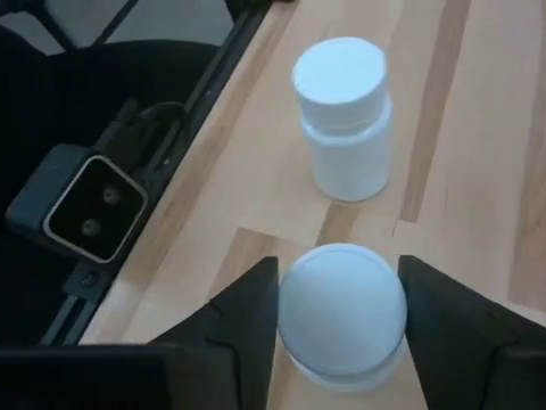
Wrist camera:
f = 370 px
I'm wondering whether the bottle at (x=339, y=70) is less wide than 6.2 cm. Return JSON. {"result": true}
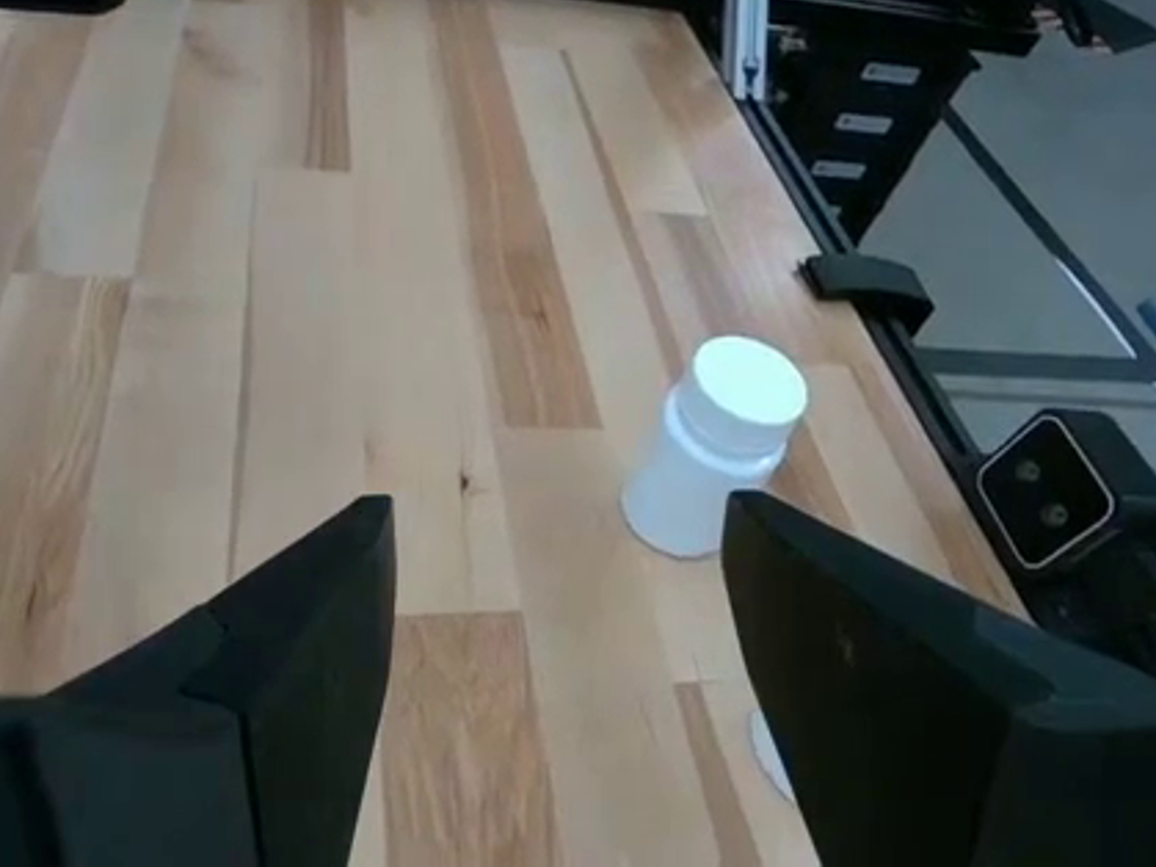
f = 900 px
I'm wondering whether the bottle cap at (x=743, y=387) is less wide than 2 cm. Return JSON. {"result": false}
